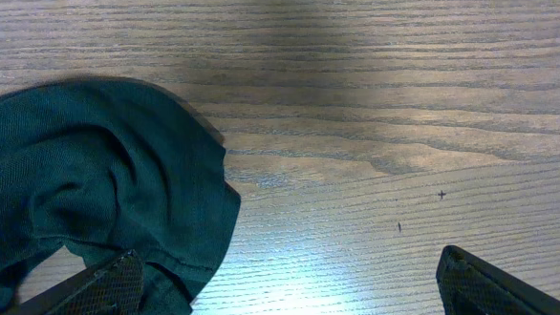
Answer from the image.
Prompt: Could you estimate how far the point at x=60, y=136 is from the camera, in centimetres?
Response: 17.3 cm from the camera.

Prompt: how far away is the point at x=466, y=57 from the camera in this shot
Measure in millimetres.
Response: I'd say 225 mm.

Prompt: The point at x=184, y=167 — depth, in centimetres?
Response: The point at x=184, y=167 sits about 19.6 cm away.

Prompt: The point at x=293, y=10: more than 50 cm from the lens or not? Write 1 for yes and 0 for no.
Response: 0

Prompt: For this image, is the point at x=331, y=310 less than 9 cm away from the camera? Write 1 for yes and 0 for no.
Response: 0

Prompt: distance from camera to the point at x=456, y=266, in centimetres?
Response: Its depth is about 8.0 cm.

